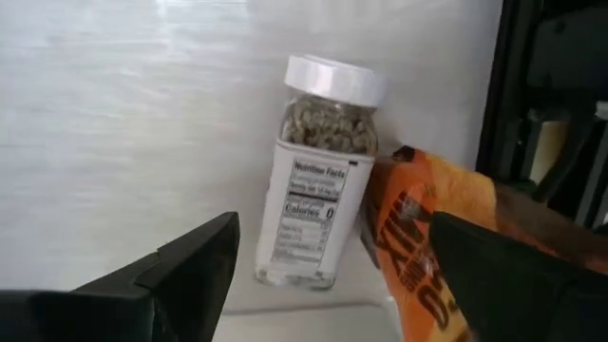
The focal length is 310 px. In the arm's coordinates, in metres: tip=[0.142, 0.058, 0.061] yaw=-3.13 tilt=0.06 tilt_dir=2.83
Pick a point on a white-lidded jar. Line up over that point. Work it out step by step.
White-lidded jar: at (318, 209)
Spot straight below the gripper: (328, 195)
Error right in the image ≈ -0.004 m
Error up in the image ≈ -0.006 m
Image right, in the arm's axes = (cos(yaw), sin(yaw)) = (cos(-3.13), sin(-3.13)) = (-1.000, -0.012)
Image up, in the arm's axes = (-sin(yaw), cos(yaw)) = (0.012, -1.000)
Move = error right × image right + error up × image up = -0.004 × (-1.000, -0.012) + (-0.006) × (0.012, -1.000) = (0.004, 0.006) m
Goal = tip + move = (0.142, 0.058) + (0.004, 0.006) = (0.146, 0.064) m
Distance to move = √(0.004² + 0.006²) = 0.007 m
Lined up before moving (within 0.02 m)? 0.007 < 0.02, so yes
